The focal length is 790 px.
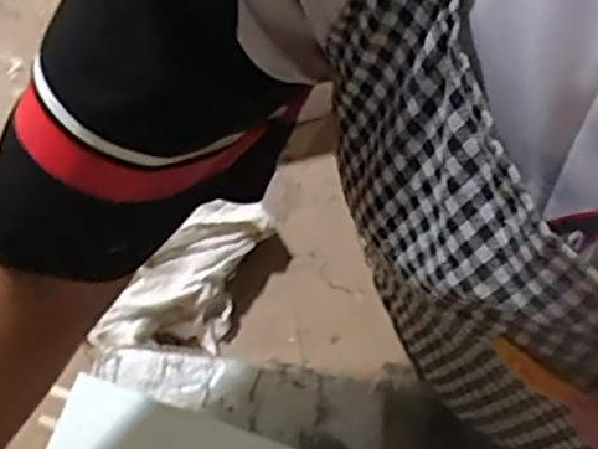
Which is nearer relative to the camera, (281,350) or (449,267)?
(449,267)

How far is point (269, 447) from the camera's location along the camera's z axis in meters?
0.491

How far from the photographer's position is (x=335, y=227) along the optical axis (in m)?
0.639

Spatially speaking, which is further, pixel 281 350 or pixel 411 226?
pixel 281 350

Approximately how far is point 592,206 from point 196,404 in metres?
0.342

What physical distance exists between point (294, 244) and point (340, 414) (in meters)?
0.163

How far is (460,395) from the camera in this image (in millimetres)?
435

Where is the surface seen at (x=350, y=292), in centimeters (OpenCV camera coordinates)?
(4.0, 5.4, 62.0)

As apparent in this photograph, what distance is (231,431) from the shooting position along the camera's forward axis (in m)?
0.505

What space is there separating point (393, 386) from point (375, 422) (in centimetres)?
2.9

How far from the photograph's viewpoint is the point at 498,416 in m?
0.405

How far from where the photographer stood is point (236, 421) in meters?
0.511

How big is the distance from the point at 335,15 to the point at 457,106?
0.213 feet

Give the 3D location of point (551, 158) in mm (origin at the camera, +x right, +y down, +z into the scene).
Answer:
(77, -20, 247)

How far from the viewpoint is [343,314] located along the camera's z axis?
0.612m

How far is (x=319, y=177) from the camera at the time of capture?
64.8cm

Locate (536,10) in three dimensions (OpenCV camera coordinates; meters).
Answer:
(0.067, -0.060, 0.231)

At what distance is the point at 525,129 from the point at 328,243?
39.2 centimetres

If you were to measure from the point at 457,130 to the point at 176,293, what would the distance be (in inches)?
13.99

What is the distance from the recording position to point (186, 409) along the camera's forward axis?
1.696 feet
